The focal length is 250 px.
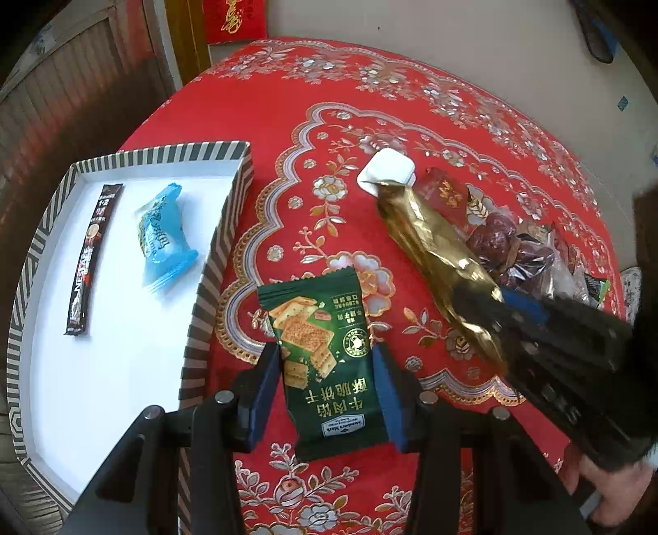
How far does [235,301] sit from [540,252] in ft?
0.736

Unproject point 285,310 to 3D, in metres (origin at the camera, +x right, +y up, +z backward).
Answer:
(-0.020, -0.013, -0.125)

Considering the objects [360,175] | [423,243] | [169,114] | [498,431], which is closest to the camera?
[498,431]

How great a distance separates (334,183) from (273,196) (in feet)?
0.165

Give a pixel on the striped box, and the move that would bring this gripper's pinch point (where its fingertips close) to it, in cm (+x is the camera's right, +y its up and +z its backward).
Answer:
(165,157), offset (-13.0, 13.8, -2.6)

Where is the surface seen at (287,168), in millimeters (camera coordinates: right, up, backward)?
(-32, 97, -195)

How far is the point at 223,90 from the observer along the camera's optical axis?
241 millimetres

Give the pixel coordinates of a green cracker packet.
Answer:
[316, 321]

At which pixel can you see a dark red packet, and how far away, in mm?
(446, 188), 173 mm

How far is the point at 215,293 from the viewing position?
0.462 ft

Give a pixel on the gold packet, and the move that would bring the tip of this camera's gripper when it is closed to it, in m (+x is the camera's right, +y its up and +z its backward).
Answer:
(427, 242), offset (0.063, 0.060, -0.014)

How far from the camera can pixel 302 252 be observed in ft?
0.558

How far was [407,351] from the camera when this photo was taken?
0.154m

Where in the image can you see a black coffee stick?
[92, 255]

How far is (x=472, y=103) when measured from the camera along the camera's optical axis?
0.299 meters

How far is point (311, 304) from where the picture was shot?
0.414 ft

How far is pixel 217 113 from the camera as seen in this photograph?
22.0 cm

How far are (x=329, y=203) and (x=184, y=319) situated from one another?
0.438ft

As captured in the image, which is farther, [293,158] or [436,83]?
[436,83]

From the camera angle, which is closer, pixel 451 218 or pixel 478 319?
pixel 478 319

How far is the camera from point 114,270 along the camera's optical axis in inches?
5.89

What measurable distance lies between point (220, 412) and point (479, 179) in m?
0.297

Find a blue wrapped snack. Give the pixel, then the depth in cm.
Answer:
(162, 235), 13.4 cm
